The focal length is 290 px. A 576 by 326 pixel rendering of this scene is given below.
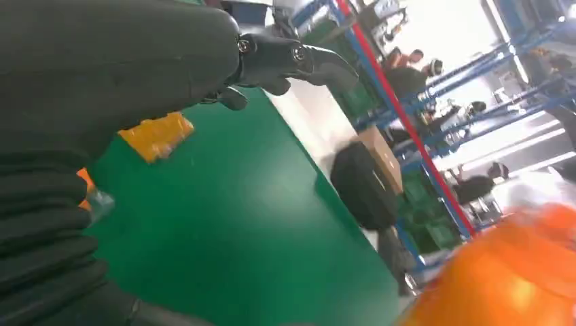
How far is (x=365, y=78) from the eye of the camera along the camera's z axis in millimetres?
2264

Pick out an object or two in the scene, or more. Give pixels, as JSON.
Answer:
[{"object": "raised bottle", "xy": [503, 278]}]
